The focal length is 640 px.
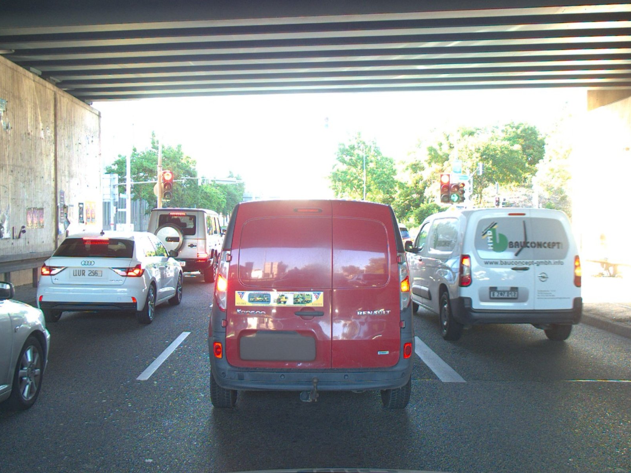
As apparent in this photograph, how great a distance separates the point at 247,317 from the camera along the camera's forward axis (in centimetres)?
507

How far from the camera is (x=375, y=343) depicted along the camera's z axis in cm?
509

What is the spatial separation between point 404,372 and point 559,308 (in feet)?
13.2

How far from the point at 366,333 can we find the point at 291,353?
62 centimetres

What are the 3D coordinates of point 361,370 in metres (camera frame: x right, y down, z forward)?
(0.36, 1.01, 5.02)

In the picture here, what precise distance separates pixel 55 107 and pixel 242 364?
533 inches

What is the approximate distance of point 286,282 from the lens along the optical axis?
504 centimetres

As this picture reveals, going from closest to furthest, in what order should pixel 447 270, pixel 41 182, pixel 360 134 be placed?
pixel 447 270 → pixel 41 182 → pixel 360 134

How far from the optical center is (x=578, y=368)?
7.27 meters

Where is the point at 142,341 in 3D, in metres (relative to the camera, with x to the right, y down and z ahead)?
(-2.36, 1.37, 8.68)

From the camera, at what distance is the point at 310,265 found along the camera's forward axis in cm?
505

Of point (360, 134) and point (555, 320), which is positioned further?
point (360, 134)

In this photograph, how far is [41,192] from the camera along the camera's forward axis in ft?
50.4

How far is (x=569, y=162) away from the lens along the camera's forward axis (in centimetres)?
1873

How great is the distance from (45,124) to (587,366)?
13477 millimetres

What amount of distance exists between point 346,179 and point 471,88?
176 feet

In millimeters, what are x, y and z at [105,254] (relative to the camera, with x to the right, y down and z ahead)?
(-3211, 254, 9736)

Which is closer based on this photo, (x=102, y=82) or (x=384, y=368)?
(x=384, y=368)

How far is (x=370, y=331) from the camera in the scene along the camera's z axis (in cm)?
509

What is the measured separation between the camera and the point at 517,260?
324 inches

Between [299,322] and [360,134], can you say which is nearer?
[299,322]

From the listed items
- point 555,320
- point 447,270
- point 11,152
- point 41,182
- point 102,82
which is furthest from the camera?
point 102,82

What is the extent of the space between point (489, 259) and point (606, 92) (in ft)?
43.6
